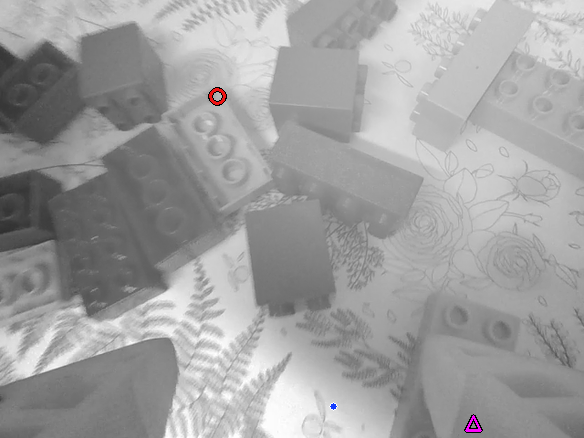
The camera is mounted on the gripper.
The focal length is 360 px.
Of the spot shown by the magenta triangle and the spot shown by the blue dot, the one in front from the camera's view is the spot shown by the magenta triangle.
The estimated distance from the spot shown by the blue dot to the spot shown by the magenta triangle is 4 inches.
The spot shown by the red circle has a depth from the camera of 7 inches.
